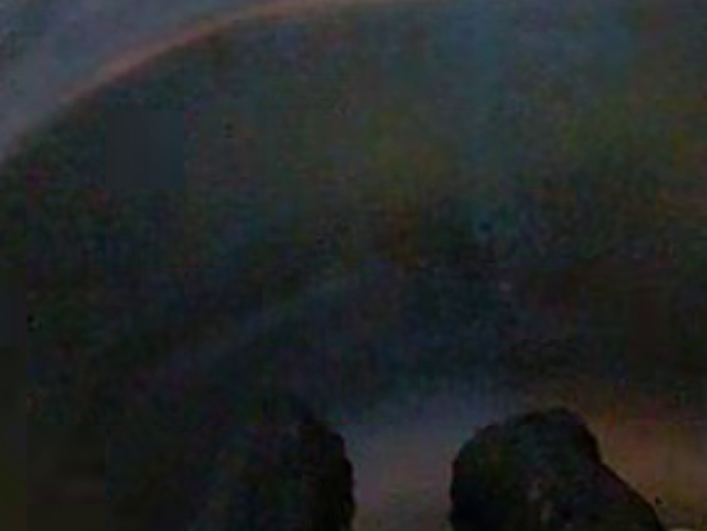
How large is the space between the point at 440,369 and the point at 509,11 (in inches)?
4.22

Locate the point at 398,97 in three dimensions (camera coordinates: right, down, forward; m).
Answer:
(0.012, -0.044, 0.268)

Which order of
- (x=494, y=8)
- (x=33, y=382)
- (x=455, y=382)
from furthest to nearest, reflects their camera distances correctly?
(x=455, y=382)
(x=494, y=8)
(x=33, y=382)

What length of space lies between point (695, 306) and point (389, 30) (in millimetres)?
125

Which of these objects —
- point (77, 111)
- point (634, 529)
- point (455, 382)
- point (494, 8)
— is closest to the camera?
point (634, 529)

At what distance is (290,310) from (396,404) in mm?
51

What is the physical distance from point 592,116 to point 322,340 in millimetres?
97

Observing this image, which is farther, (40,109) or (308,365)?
(308,365)

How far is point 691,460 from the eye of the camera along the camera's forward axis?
0.298m

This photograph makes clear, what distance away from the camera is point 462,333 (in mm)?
303

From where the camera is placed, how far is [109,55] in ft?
0.777

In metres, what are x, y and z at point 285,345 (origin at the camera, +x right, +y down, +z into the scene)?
(-0.019, 0.023, 0.276)

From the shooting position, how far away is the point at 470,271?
0.964ft

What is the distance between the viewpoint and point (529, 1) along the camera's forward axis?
0.262m

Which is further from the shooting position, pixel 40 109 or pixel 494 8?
pixel 494 8

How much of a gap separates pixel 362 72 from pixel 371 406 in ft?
0.326

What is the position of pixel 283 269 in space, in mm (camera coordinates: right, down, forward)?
(-19, 1, 269)

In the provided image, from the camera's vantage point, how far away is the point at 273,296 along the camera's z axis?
0.270m

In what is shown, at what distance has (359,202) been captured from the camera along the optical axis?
0.275 metres

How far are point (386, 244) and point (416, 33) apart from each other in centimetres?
5.8

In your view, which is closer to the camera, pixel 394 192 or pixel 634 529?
pixel 634 529

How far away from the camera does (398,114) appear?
10.61 inches

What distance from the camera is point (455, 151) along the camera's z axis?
0.277 meters
